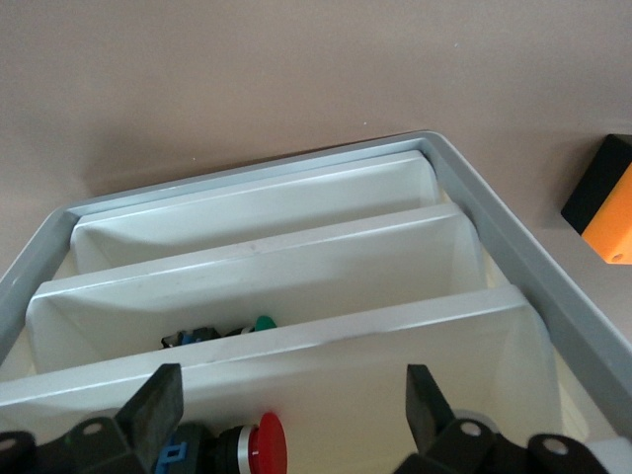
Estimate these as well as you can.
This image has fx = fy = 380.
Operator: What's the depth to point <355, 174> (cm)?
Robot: 27 cm
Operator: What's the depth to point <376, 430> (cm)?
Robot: 22 cm
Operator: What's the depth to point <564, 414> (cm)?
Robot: 16 cm
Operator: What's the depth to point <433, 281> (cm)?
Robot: 24 cm
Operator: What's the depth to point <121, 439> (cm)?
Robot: 10 cm
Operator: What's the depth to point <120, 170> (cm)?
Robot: 28 cm
